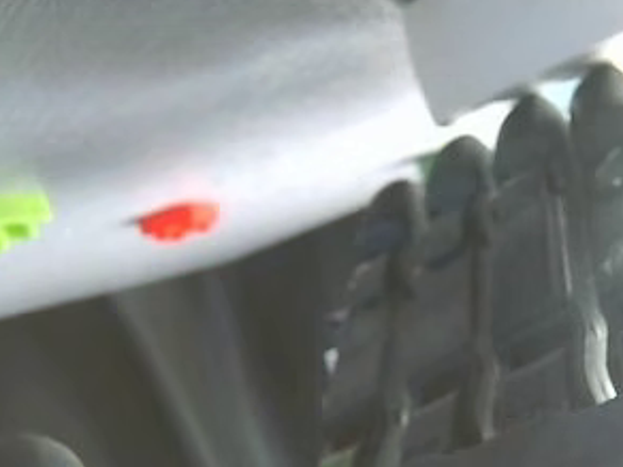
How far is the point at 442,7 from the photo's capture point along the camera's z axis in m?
0.166

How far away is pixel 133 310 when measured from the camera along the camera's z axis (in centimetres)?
85.9

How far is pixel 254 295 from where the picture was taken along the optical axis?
0.945 meters

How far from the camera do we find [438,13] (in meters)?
0.167

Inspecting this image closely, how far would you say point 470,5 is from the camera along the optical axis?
160 millimetres

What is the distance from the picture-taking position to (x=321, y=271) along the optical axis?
34.97 inches

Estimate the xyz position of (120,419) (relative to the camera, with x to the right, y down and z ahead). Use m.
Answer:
(-0.223, 0.218, 0.833)

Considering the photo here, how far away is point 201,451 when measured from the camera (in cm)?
87.5

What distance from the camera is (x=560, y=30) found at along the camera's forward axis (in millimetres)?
147

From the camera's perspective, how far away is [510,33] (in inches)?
6.07

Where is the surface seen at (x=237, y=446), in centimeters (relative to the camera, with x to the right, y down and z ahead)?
(-9.7, 27.5, 89.7)
